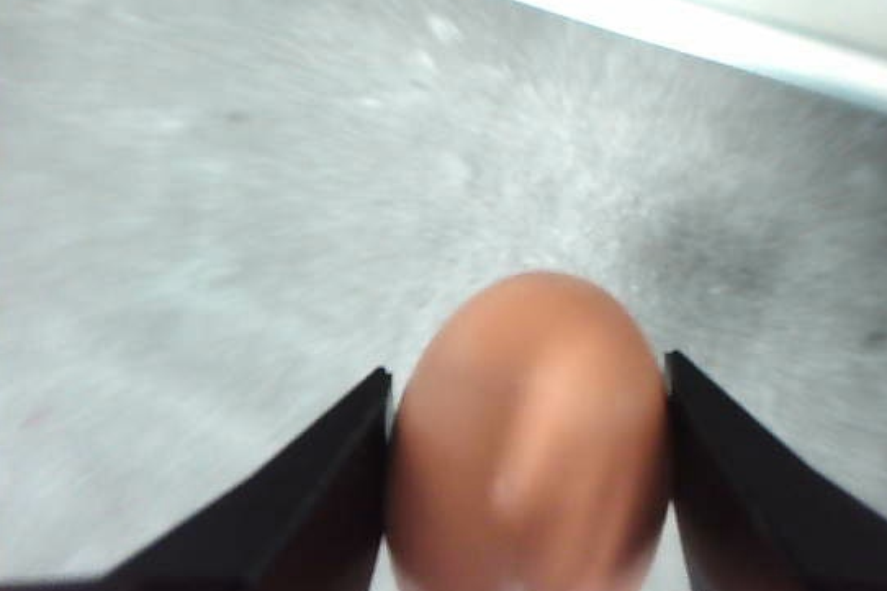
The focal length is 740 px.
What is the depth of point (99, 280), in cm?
23.0
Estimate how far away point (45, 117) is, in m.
0.243
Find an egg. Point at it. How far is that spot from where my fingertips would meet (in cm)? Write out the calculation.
Where the fingertips would meet: pixel (529, 384), depth ≈ 12.3 cm
Egg: pixel (527, 483), depth ≈ 8.8 cm
Ahead = object depth - fingertip depth = 8.8 - 12.3 = -3.5 cm
Right of the fingertips ≈ 0.0 cm
Down from the fingertips ≈ 0.3 cm
Distance = sqrt(ahead^2 + right^2 + down^2) = sqrt((-3.5)^2 + 0.0^2 + 0.3^2) = 3.5 cm
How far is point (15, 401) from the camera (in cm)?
22.9
